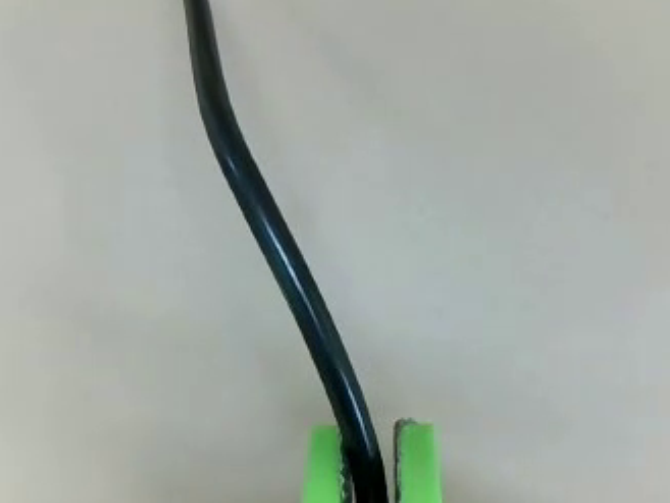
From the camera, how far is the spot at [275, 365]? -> 21.8 cm
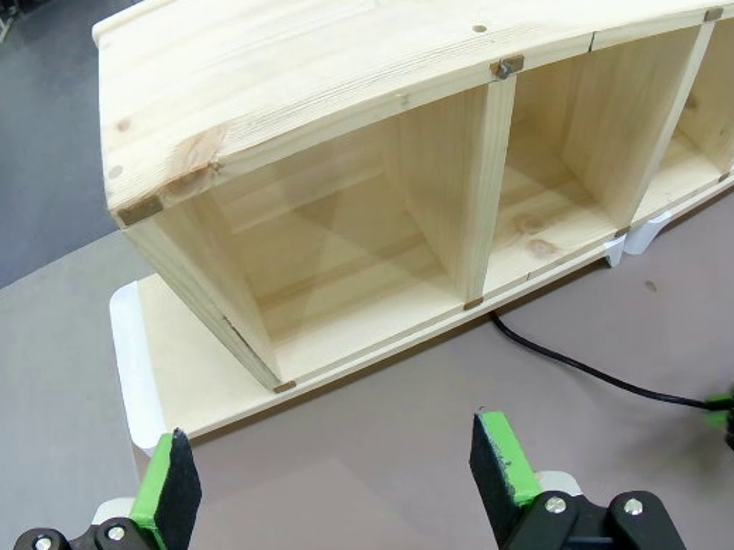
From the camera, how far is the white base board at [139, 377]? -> 48.2 cm
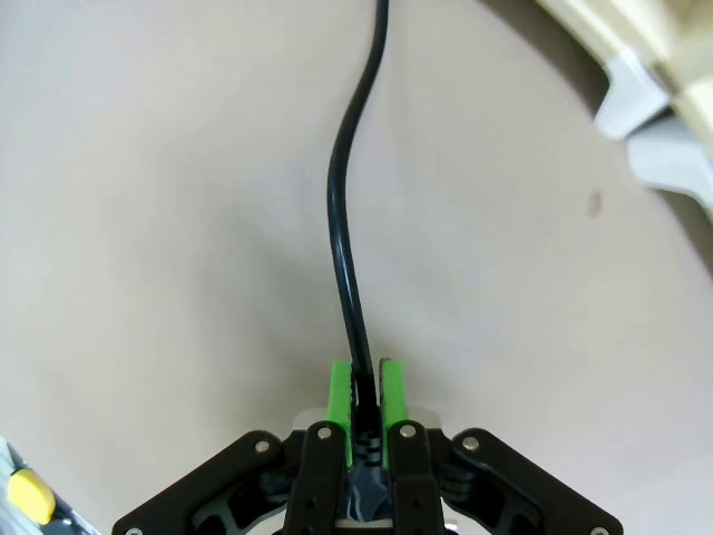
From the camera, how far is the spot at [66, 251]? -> 17.7 cm
